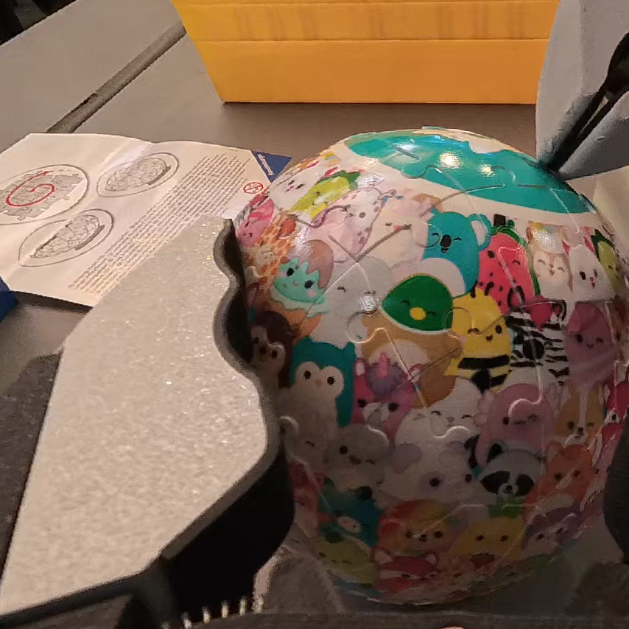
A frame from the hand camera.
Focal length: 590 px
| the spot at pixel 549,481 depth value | 5 inches |
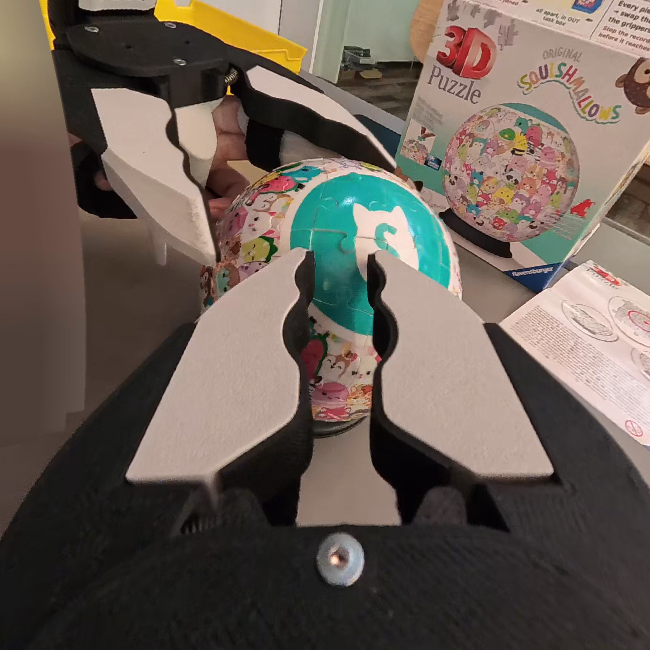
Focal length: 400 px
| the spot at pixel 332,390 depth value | 6 inches |
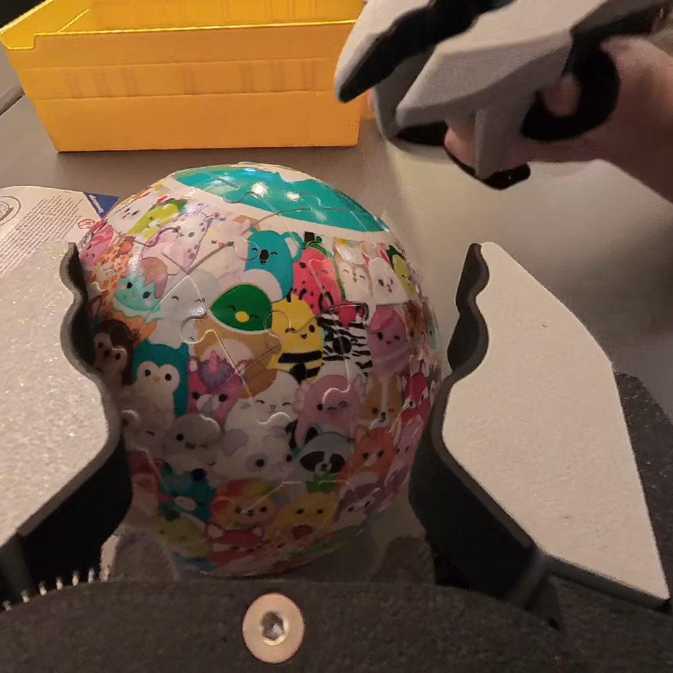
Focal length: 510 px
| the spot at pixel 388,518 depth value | 8 inches |
